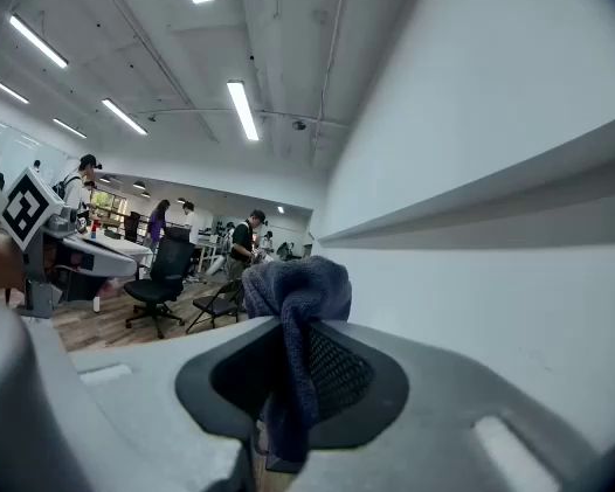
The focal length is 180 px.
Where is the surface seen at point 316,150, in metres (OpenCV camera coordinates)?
(0.169, -1.721, 2.915)

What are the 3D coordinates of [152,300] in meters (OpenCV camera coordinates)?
(-1.406, 0.530, 1.269)

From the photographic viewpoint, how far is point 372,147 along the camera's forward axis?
114.5cm

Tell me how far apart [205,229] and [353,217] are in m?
4.639

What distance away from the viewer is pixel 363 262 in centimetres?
142.0

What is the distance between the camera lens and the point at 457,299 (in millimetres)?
494

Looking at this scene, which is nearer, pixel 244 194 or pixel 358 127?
pixel 358 127

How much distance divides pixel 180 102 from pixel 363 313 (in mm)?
4001

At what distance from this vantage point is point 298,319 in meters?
0.101

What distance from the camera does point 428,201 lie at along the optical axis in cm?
53.8

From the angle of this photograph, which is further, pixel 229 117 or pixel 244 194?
pixel 244 194

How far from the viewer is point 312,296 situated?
10.4 cm

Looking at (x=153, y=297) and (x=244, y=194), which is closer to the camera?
(x=153, y=297)

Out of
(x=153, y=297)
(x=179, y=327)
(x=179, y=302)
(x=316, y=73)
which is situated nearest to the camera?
(x=153, y=297)

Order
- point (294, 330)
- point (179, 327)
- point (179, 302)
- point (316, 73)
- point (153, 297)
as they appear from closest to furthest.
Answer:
point (294, 330)
point (153, 297)
point (316, 73)
point (179, 327)
point (179, 302)

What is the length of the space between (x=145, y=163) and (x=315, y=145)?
4130mm

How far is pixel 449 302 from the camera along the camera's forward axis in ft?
1.730

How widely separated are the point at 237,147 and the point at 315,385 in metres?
4.271

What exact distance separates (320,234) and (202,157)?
3134 mm

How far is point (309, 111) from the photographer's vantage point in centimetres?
206.1

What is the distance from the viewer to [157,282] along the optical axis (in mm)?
1623

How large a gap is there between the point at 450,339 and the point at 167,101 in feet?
14.269

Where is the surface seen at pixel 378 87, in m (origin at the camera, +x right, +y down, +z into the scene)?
(0.609, -1.310, 1.098)
